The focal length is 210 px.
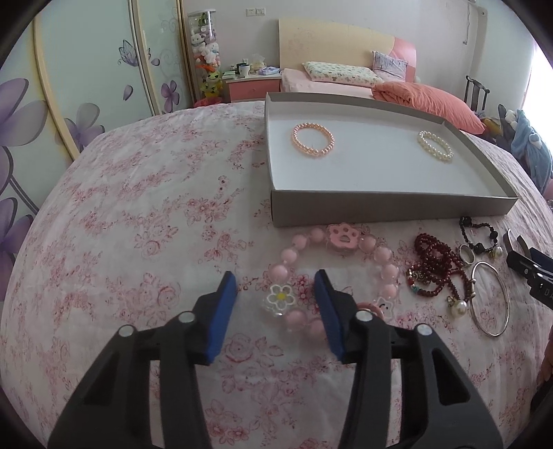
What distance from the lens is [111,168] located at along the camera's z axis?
21.7cm

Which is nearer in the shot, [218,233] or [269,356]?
[269,356]

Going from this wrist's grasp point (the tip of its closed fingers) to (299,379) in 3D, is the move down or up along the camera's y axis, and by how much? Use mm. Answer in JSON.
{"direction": "down", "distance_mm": 47}

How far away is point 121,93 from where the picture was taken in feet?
2.422

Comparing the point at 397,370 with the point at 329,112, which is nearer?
the point at 397,370

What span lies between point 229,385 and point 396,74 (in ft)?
7.913

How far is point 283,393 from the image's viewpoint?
0.085 metres

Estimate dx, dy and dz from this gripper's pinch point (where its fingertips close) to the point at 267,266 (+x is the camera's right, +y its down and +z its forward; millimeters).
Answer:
(-5, -9, 3)

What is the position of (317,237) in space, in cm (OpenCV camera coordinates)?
(2.9, 0.8, 14.4)

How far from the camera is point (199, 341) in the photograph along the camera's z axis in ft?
0.218

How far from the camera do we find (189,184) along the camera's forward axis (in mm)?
184

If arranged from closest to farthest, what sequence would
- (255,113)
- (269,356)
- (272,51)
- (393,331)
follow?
(393,331)
(269,356)
(255,113)
(272,51)

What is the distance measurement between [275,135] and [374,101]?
0.565ft

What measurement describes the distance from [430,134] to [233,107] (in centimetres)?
32.6

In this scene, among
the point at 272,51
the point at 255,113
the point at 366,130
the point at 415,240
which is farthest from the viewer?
the point at 272,51

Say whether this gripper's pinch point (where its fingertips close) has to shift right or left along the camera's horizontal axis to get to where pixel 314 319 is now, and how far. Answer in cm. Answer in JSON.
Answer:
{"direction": "right", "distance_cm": 2.2}

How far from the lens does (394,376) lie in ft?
0.278

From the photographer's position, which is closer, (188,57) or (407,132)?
(407,132)

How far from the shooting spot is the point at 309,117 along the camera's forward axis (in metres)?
0.261

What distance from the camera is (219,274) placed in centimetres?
13.0

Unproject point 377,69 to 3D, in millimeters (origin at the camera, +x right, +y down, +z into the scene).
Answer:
(987, -1507, 1467)

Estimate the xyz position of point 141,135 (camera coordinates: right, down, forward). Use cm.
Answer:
(-21.3, -14.3, 26.8)

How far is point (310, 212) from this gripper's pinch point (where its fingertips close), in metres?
0.050

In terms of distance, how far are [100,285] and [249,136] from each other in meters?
0.217

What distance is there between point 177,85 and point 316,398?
201.8 centimetres

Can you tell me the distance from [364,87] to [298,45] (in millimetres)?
742

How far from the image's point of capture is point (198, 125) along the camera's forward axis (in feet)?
0.870
